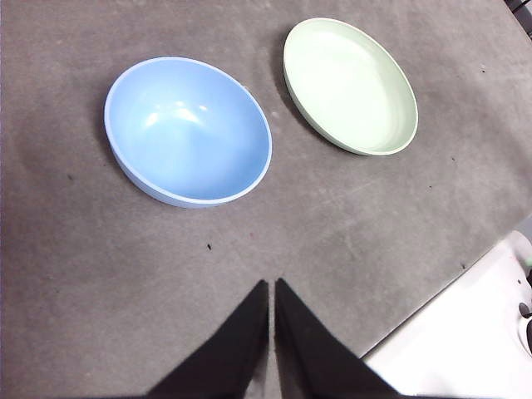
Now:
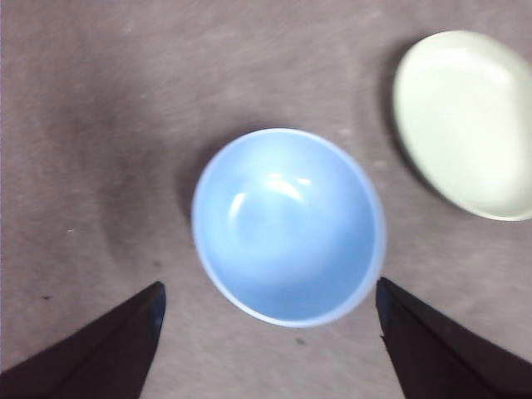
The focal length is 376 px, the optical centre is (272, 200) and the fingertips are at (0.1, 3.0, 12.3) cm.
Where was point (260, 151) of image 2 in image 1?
[164, 77]
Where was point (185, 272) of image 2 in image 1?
[99, 186]
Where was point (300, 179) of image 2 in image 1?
[201, 106]
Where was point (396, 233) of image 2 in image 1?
[290, 167]
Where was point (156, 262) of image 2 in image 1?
[70, 176]
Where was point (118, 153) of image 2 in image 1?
[33, 85]
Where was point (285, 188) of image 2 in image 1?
[188, 115]
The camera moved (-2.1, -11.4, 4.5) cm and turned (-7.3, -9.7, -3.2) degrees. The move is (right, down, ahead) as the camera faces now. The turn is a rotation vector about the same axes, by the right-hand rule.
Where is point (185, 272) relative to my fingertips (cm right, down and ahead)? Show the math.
Match in image 1: (99, 186)
Lens distortion: small
With the camera's turn undone = (99, 186) rotated by (7.3, 9.7, 3.2) degrees = (172, 132)
Disparity in y = 132 - 272 = -140 px
Pixels from centre = 132 - 200 = -68 px
Depth = (focal length * move down - pixels from centre * move ahead) / disparity = (376 * (-11.4) - (-68) * 4.5) / (-140) = (-4286.4 - (-306)) / (-140) = -3980.4 / (-140) = 28.4 cm
Right of the camera = (x - centre x) * depth / focal length = (185 - 272) * 28.4 / 376 = -6.6 cm
Down from the camera = (y - centre y) * depth / focal length = (272 - 200) * 28.4 / 376 = 5.4 cm
From the fingertips = (right, down, depth) - fingertips = (-6.6, 5.4, 28.4) - (0.1, 3.0, 12.3) = (-6.7, 2.4, 16.1) cm
Would closing now pinch that exact spot? no
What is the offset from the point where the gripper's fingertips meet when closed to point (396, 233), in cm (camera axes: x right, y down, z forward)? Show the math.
Match in image 1: (290, 167)
Lens distortion: small
With the camera's turn undone = (290, 167) rotated by (7.3, 9.7, 3.2) degrees = (359, 119)
Disparity in y = 119 - 233 = -114 px
Pixels from centre = 119 - 200 = -81 px
Depth = (focal length * move down - pixels from centre * move ahead) / disparity = (376 * (-11.4) - (-81) * 4.5) / (-114) = (-4286.4 - (-364.5)) / (-114) = -3921.9 / (-114) = 34.4 cm
Right of the camera = (x - centre x) * depth / focal length = (396 - 272) * 34.4 / 376 = 11.3 cm
Down from the camera = (y - centre y) * depth / focal length = (233 - 200) * 34.4 / 376 = 3.0 cm
From the fingertips = (right, down, depth) - fingertips = (11.3, 3.0, 34.4) - (0.1, 3.0, 12.3) = (11.2, 0.0, 22.1) cm
Would closing now pinch that exact spot? no
